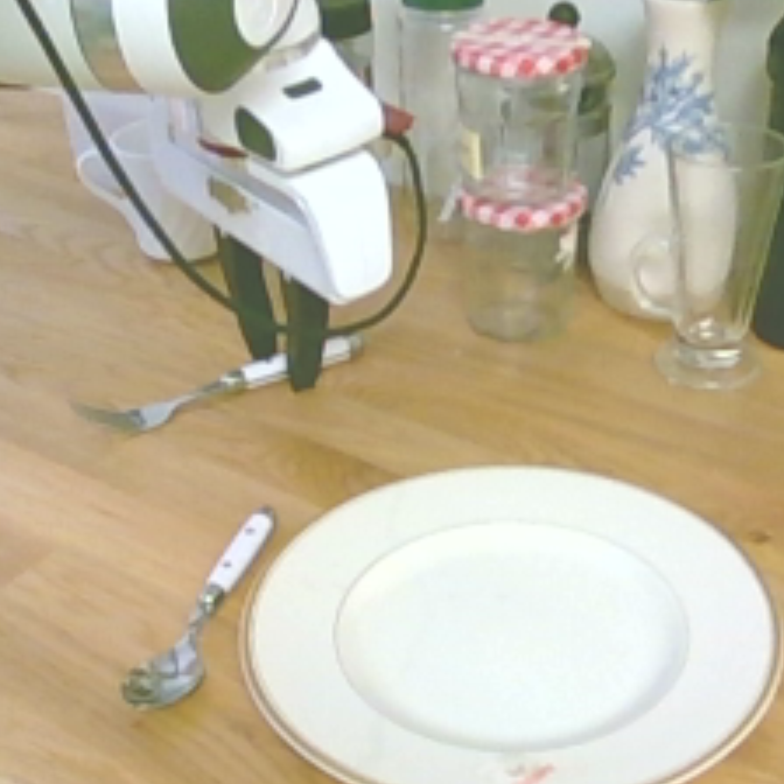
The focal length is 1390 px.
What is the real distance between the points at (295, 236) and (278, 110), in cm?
7.3
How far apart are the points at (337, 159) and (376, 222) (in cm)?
3.8
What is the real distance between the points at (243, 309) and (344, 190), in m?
0.17
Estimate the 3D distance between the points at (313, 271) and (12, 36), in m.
0.20
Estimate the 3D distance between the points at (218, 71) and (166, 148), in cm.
22.3
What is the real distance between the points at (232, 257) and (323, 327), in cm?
7.7
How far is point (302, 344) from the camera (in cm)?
82.3
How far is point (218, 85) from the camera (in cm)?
63.2
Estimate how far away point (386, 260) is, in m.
0.75
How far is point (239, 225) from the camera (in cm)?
80.0
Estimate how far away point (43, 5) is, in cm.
60.3
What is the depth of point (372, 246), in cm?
73.9
